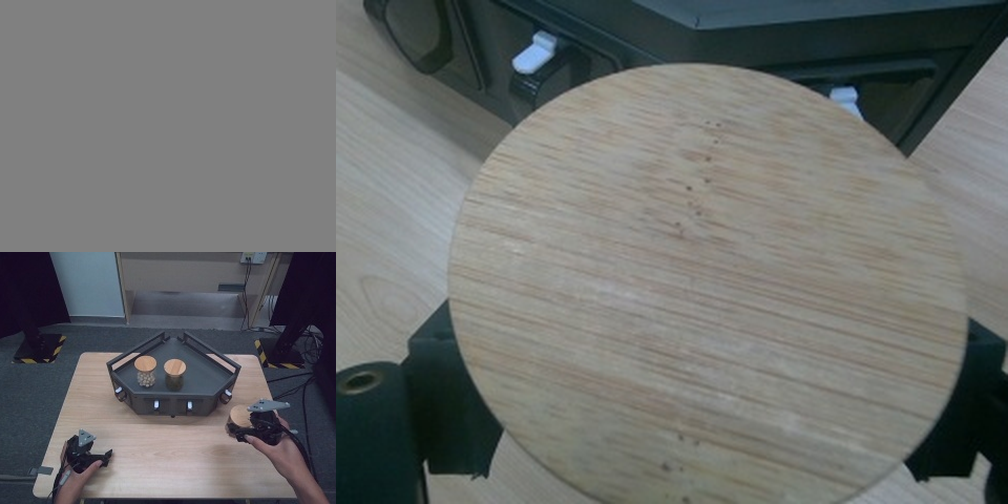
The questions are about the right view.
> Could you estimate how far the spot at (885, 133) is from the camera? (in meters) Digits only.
0.223
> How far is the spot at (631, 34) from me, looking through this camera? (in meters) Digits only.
0.175
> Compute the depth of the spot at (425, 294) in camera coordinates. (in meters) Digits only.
0.238
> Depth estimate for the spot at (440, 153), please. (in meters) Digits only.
0.284
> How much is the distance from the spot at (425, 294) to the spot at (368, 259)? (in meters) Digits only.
0.043
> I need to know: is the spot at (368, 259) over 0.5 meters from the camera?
no
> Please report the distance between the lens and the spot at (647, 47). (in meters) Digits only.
0.175
